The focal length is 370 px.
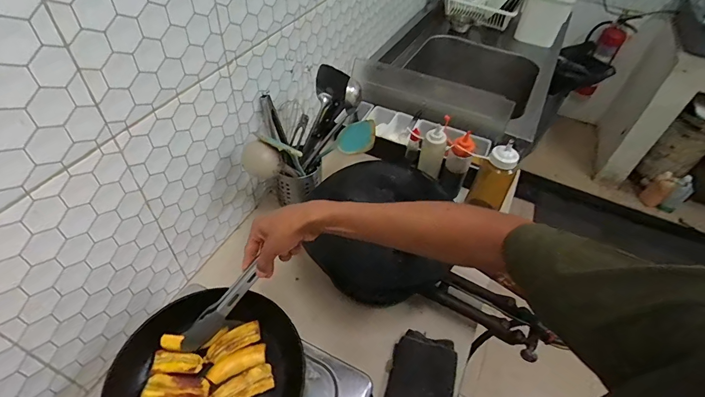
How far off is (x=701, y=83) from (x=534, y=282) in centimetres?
218.2

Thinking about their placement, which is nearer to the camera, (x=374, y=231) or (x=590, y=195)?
(x=374, y=231)

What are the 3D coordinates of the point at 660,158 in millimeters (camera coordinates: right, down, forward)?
(1869, -245, 2272)

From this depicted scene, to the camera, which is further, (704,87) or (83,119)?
(704,87)

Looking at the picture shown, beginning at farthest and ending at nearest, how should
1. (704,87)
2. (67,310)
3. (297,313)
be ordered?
(704,87), (297,313), (67,310)

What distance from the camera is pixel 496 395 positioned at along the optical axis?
1398 mm

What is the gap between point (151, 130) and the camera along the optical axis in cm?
59.3

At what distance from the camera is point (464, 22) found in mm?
1850

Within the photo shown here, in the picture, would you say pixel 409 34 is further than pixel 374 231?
Yes

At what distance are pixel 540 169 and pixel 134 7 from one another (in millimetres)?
2390

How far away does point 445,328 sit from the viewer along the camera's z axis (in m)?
0.80

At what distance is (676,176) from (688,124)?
32.6cm

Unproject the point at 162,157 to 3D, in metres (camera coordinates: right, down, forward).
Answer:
(-0.322, -0.070, 0.636)

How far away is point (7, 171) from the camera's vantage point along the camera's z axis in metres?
0.43

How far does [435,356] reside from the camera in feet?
2.40

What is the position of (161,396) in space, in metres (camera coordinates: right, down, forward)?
(-0.266, 0.277, 0.524)

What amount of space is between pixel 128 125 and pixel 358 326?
0.57 m

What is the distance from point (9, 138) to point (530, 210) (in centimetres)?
242.8

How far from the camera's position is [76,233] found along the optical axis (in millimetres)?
537

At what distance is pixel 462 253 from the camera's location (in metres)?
0.42

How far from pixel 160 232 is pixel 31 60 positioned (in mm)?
359

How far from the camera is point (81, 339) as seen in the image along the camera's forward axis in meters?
0.62

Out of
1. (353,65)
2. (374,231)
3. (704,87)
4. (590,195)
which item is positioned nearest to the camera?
(374,231)
